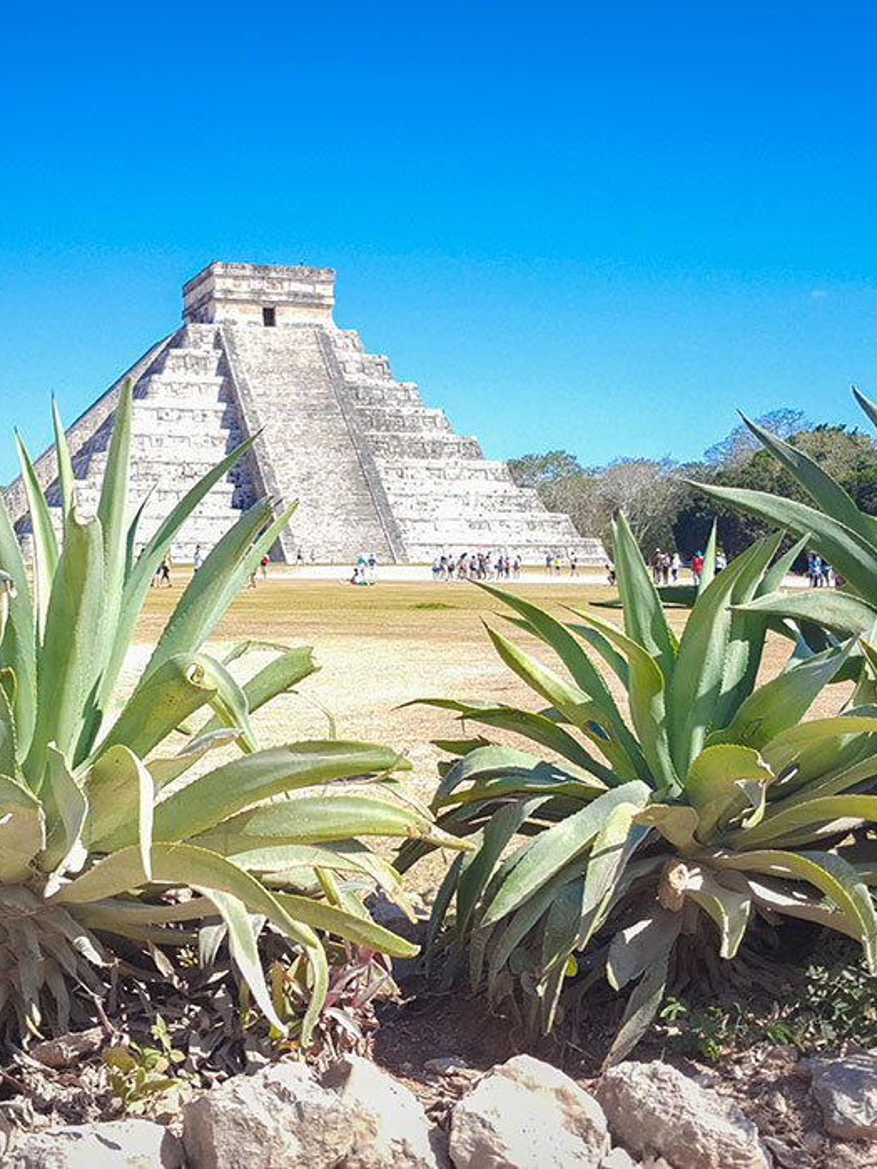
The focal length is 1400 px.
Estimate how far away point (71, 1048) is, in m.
2.338
